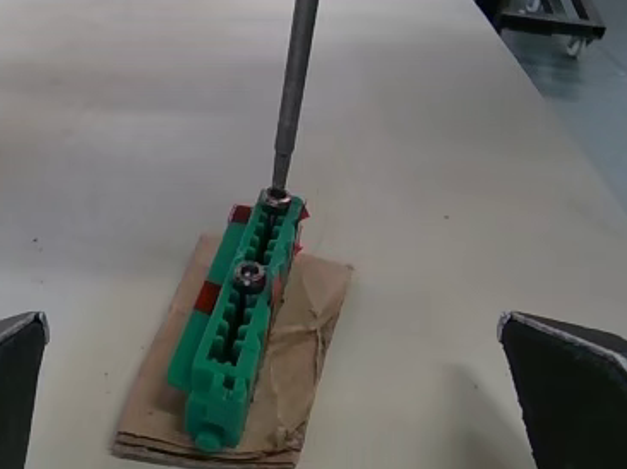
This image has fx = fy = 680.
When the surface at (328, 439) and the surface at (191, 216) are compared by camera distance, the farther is the surface at (191, 216).
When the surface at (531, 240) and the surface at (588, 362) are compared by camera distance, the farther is the surface at (531, 240).
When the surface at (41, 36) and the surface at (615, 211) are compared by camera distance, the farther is the surface at (41, 36).
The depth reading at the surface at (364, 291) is 5.1 inches.
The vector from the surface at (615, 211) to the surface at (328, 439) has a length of 3.6 inches.
